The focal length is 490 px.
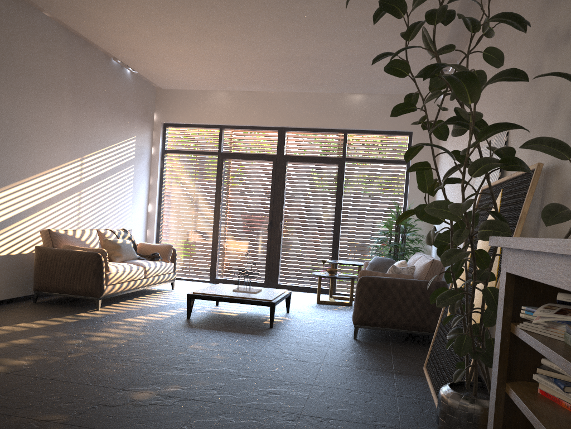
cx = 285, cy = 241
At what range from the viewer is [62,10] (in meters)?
5.65

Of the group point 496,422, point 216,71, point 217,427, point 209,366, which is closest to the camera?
point 496,422

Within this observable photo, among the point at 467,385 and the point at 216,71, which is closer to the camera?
the point at 467,385

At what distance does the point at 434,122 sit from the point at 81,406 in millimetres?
2662

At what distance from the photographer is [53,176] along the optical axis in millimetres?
6496

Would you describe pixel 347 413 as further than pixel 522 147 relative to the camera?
Yes

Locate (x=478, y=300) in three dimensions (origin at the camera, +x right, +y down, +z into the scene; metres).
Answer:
(1.22, 0.37, 3.13)

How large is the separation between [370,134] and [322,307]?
330 centimetres

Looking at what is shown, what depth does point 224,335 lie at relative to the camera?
502cm

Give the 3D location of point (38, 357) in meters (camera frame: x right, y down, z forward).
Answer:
(-1.91, 0.90, 3.82)

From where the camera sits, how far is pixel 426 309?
509 centimetres

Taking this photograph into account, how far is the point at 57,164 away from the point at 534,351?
6.28 metres

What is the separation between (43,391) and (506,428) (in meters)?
2.69

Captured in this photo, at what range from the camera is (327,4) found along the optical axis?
5007mm

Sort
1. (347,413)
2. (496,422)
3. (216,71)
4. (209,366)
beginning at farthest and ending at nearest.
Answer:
(216,71)
(209,366)
(347,413)
(496,422)

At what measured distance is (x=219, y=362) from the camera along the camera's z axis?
4053mm

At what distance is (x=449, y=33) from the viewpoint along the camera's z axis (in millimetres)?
5806

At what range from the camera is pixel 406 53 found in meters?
3.06

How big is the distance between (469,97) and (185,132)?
25.7 feet

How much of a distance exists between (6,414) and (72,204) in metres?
4.69

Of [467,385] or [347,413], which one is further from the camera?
[347,413]

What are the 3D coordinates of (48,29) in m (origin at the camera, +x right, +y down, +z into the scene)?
(-2.97, -2.65, 6.19)

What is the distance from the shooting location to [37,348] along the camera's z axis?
4065 mm
